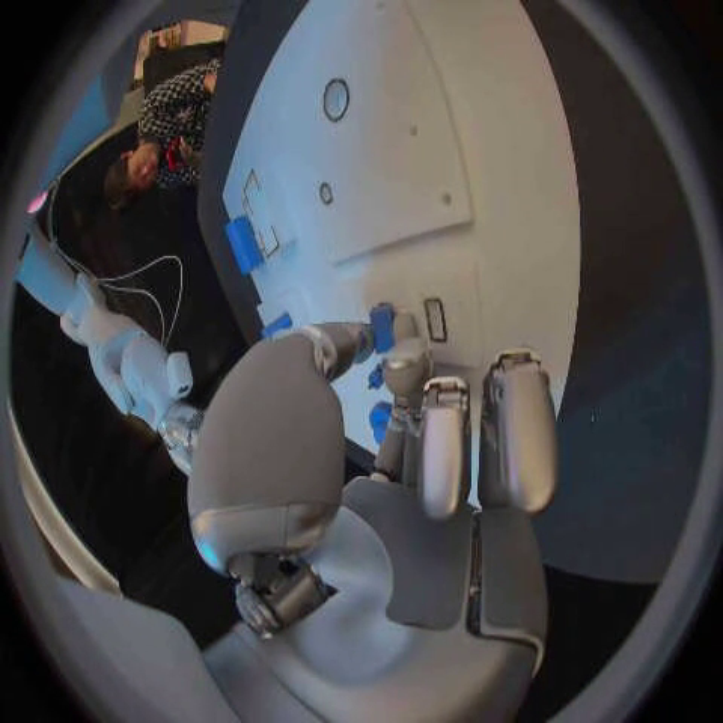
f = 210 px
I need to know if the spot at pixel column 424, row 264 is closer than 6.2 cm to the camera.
no

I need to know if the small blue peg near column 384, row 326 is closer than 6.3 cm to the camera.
no

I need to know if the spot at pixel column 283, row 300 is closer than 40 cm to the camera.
yes

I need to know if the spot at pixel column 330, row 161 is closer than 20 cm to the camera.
yes

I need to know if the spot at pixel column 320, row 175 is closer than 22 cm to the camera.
yes

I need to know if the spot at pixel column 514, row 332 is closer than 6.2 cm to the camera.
no

